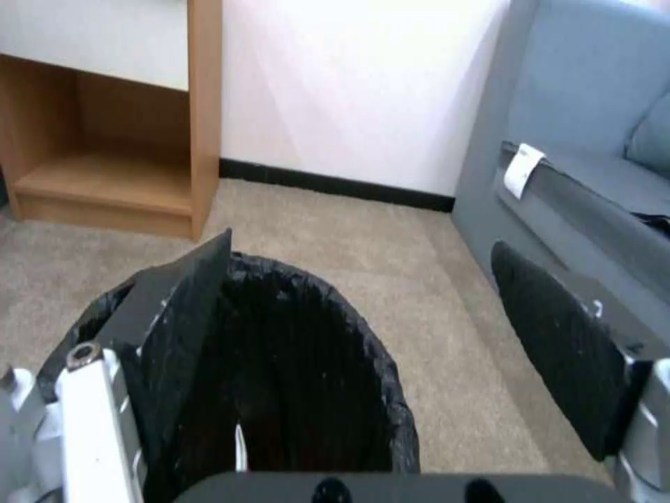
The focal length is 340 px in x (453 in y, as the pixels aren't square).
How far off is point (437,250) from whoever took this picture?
It's about 105.0 cm away.
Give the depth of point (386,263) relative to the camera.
About 93.7 cm from the camera.
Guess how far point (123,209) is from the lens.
78.2 cm.
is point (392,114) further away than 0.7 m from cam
Yes
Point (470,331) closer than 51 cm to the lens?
No
